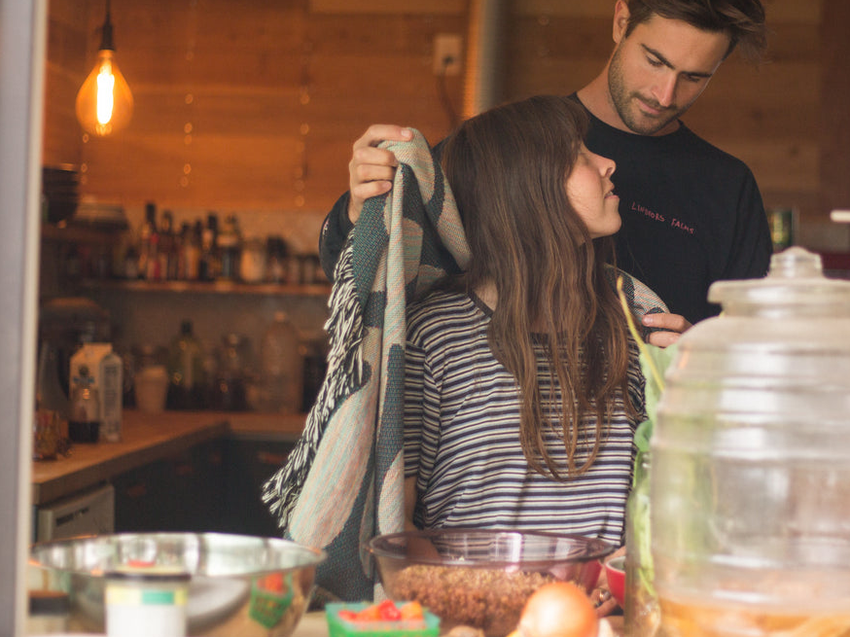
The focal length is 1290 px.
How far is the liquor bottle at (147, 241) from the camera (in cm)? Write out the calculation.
Edge pixels: (151, 202), (146, 279)
True size ≈ 30.6 cm
Size in the image = √((151 − 146)² + (279 − 202)²) = 77 px
Distance from the camera = focal length × true size / size in the image = 1290 × 30.6 / 77 = 512.6 cm
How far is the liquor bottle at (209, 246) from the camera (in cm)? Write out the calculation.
Edge pixels: (210, 213), (210, 281)
True size ≈ 26.8 cm
Size in the image = 281 − 213 = 68 px
Distance from the camera = focal length × true size / size in the image = 1290 × 26.8 / 68 = 508.4 cm
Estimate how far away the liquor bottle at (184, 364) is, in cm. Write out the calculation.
Edge pixels: (187, 319), (186, 409)
True size ≈ 35.2 cm
Size in the image = √((187 − 186)² + (409 − 319)²) = 90 px
Distance from the camera = focal length × true size / size in the image = 1290 × 35.2 / 90 = 504.5 cm
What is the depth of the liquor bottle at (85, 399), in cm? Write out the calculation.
Edge pixels: (84, 366), (84, 443)
True size ≈ 22.7 cm
Size in the image = 443 − 366 = 77 px
Distance from the camera = focal length × true size / size in the image = 1290 × 22.7 / 77 = 380.3 cm
